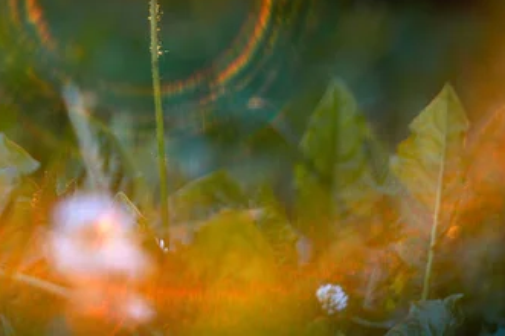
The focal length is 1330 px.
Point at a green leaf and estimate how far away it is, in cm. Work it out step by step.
Position in the image: (432, 171)
Endpoints: (423, 297), (444, 86)
Size in pixels = √((444 - 423)² + (297 - 86)²) = 212 px
Real size ≈ 10.9 cm
Depth = focal length · real size / size in pixels = 1330 · 10.9 / 212 = 68.4 cm
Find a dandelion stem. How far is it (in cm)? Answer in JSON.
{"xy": [157, 118], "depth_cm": 61.2}
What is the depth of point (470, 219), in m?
0.683
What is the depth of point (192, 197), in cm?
72.9
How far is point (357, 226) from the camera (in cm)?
70.7
